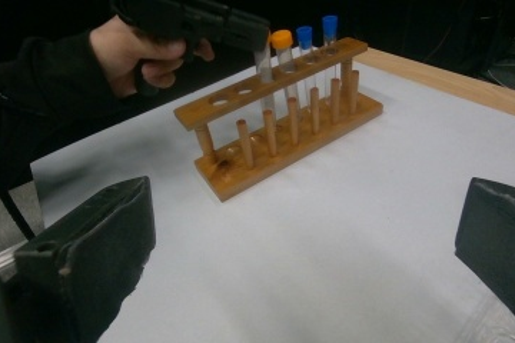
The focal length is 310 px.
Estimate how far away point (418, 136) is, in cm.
36.4
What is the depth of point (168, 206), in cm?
33.3
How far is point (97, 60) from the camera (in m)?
0.29
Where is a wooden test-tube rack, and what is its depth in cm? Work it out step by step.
Location: (233, 166)
Endpoints: (204, 152), (356, 87)
Size in the image = sqrt((356 - 204)^2 + (152 - 87)^2) = 165 px
True size: about 19.2 cm
Distance from the camera = focal length * true size / size in the image = 310 * 19.2 / 165 = 36.1 cm
